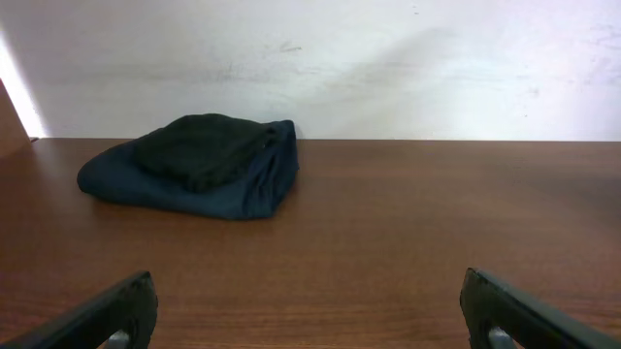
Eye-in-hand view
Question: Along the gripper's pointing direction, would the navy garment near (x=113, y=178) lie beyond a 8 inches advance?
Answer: yes

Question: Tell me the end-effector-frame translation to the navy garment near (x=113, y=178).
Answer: 259 millimetres to the left / 113 millimetres down / 294 millimetres forward

